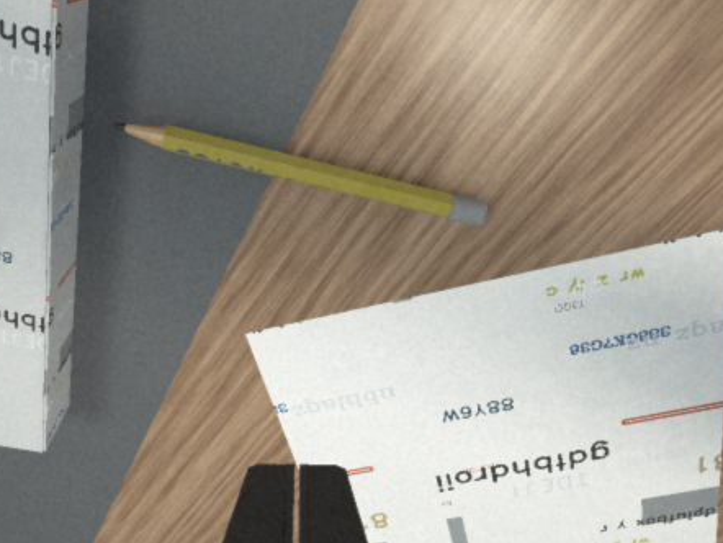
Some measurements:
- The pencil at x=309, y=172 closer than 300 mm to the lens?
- yes
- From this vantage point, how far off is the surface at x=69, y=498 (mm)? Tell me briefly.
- About 324 mm from the camera.
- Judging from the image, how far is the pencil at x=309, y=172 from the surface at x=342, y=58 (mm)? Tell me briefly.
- That's roughly 43 mm.
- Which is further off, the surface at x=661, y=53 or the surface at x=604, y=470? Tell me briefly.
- I'd go with the surface at x=604, y=470.
